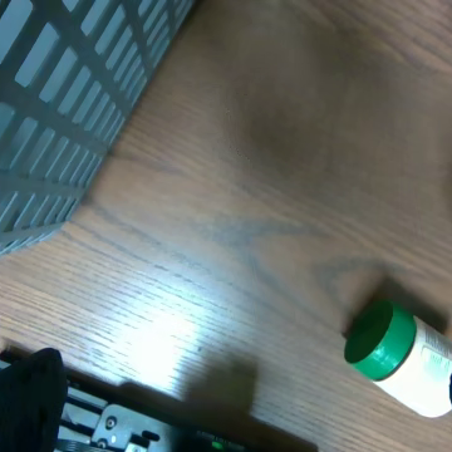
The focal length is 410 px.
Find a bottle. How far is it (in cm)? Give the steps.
Position in the image: (398, 350)
Opposite edges: (386, 390), (429, 326)
Apparent span = √((429 - 386)² + (390 - 326)²) = 77 px
Real span ≈ 6.2 cm
Distance = focal length × real span / apparent span = 410 × 6.2 / 77 = 33.0 cm
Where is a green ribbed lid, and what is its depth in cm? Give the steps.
Position in the image: (384, 327)
Opposite edges: (356, 369), (402, 309)
Apparent span = √((402 - 356)² + (369 - 309)²) = 76 px
Real span ≈ 6.0 cm
Distance = focal length × real span / apparent span = 410 × 6.0 / 76 = 32.4 cm
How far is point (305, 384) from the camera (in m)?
0.381
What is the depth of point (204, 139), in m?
0.374
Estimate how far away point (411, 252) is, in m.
0.388
